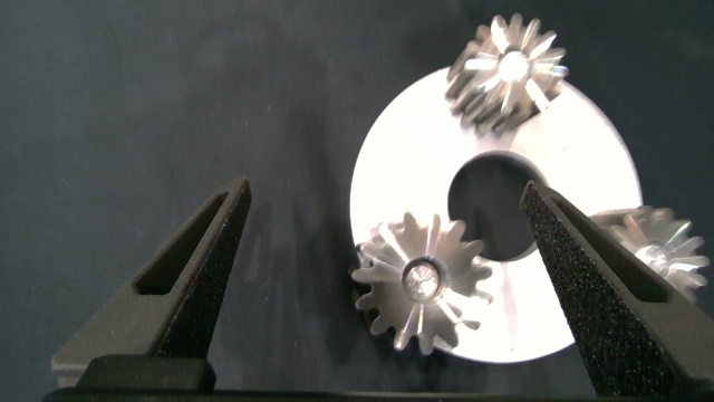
How far back from the lens is point (320, 185) in inches? Answer in JSON. Answer: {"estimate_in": 6.7}
Is the larger gear at (424, 283) nearer than 3 in to the camera or not? Answer in JSON. Answer: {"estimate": false}
Distance of point (214, 201) from camera < 7 in? Answer in JSON. Answer: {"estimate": true}
At what distance from the camera does point (701, 220) appear in inches? Answer in JSON. Answer: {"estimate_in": 7.3}
What depth would a depth sensor at the camera report for point (484, 372) in inches? Answer in JSON. Answer: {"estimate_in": 6.6}
